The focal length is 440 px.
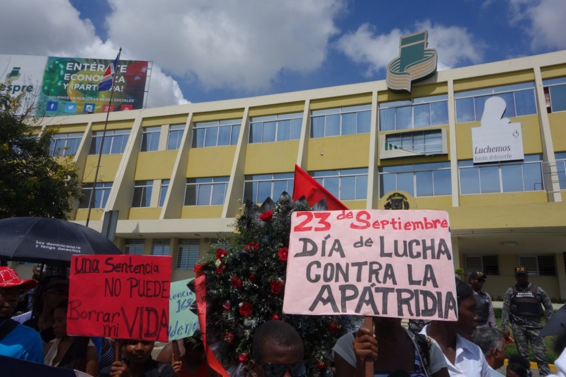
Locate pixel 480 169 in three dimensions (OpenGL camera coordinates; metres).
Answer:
(8.35, 0.78, -18.41)

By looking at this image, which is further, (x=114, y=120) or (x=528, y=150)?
(x=114, y=120)

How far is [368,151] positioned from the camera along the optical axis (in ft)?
67.0

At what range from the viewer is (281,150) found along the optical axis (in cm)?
2217

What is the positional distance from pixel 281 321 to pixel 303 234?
1.78 ft

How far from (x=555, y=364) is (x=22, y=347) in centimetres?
288

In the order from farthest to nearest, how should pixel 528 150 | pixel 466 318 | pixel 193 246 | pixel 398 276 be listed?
pixel 193 246 > pixel 528 150 > pixel 466 318 > pixel 398 276

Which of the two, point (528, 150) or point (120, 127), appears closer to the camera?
point (528, 150)

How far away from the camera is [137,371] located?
2.89m

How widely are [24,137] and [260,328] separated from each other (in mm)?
11827

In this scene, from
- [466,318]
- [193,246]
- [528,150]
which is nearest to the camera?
[466,318]

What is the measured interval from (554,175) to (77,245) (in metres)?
17.6

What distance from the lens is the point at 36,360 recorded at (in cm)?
261

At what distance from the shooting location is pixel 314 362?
3.13 m

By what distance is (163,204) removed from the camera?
22562 mm

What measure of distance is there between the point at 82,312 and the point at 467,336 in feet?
9.17

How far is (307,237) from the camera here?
274cm

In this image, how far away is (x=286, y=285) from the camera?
261 cm

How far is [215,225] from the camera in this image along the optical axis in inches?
804

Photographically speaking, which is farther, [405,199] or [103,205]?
[103,205]

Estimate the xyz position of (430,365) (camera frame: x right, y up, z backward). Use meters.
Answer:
(0.84, -1.01, -2.49)

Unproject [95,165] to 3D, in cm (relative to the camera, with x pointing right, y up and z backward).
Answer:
(-1097, 137, -2547)

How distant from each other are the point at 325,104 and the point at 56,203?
1377cm
